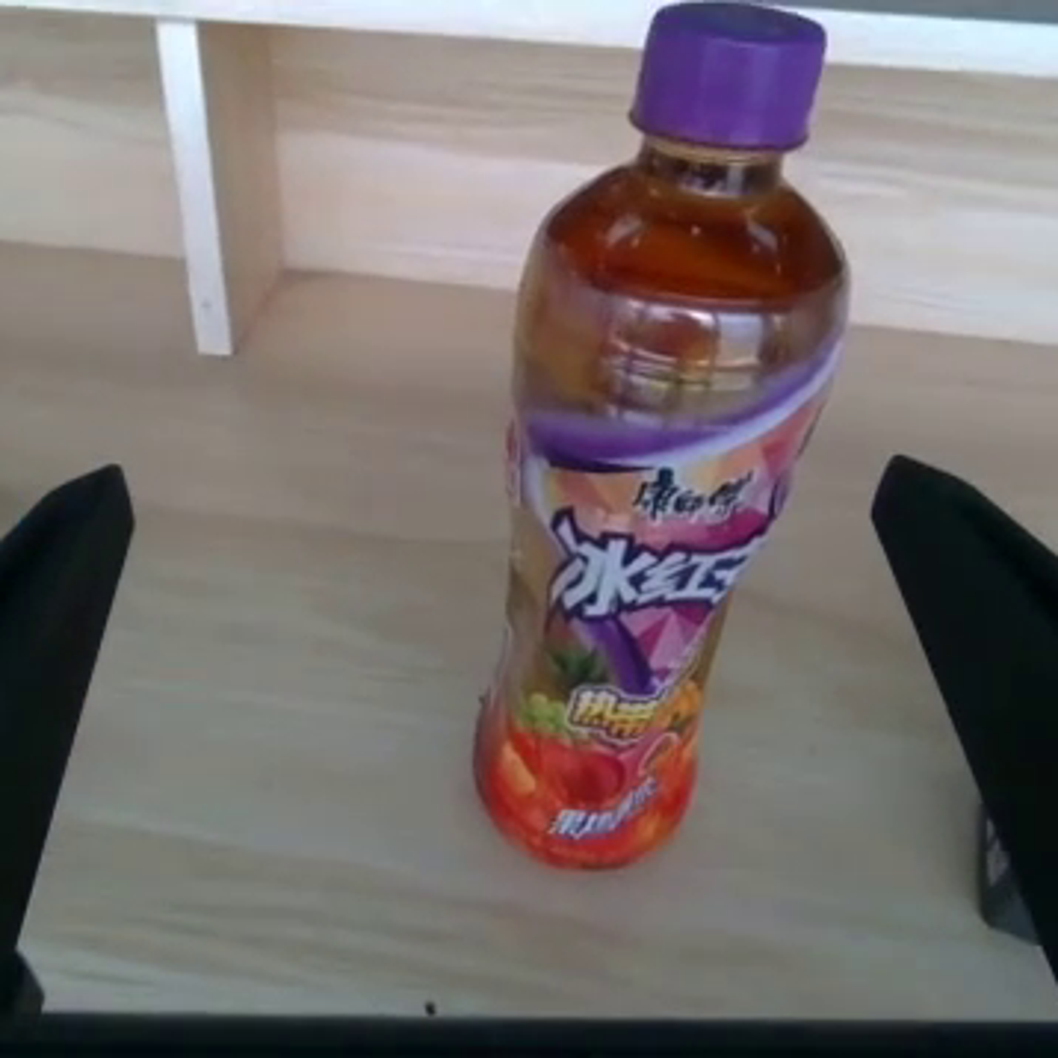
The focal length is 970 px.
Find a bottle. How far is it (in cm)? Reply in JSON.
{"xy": [684, 297], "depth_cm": 15.1}
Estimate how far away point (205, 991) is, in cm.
24.9
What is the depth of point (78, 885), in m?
0.270
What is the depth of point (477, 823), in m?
0.289
